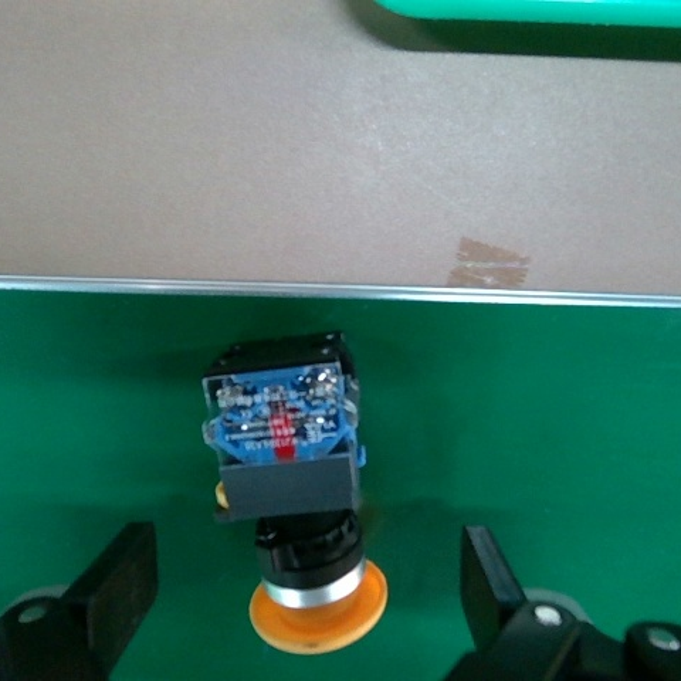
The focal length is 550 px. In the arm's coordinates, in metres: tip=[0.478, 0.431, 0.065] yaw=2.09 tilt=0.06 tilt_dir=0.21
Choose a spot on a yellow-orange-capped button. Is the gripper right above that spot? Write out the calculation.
Yellow-orange-capped button: pixel (283, 454)
Going straight down, the gripper lands at: (313, 542)
Gap right in the picture: about -0.005 m
Gap up in the picture: about 0.037 m
Picture right, in the arm's axes = (cos(yaw), sin(yaw)) = (cos(2.09), sin(2.09)) = (-0.496, 0.868)
Picture up, in the arm's axes = (-sin(yaw), cos(yaw)) = (-0.868, -0.496)
Move = gap right * picture right + gap up * picture up = -0.005 * (-0.496, 0.868) + 0.037 * (-0.868, -0.496) = (-0.030, -0.023) m
New position = tip + move = (0.478, 0.431) + (-0.030, -0.023) = (0.448, 0.408) m
Length of the move = sqrt((-0.030)^2 + (-0.023)^2) = 0.038 m
Lined up (within 0.02 m)? 0.038 >= 0.02, so no
